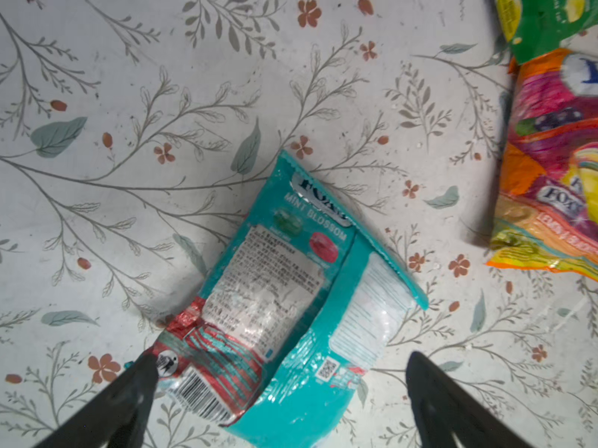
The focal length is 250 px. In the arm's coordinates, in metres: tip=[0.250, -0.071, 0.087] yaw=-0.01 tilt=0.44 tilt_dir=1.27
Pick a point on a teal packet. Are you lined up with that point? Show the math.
Teal packet: pixel (283, 295)
Spot straight below the gripper: (266, 314)
Error right in the image ≈ 0.009 m
Error up in the image ≈ 0.011 m
Image right, in the arm's axes = (cos(yaw), sin(yaw)) = (cos(-0.01), sin(-0.01)) = (1.000, -0.010)
Image up, in the arm's axes = (-sin(yaw), cos(yaw)) = (0.010, 1.000)
Move = error right × image right + error up × image up = 0.009 × (1.000, -0.010) + 0.011 × (0.010, 1.000) = (0.009, 0.011) m
Target = tip + move = (0.250, -0.071) + (0.009, 0.011) = (0.259, -0.060) m
Length of the move = √(0.009² + 0.011²) = 0.014 m
Lined up (within 0.02 m)? 0.014 < 0.02, so yes
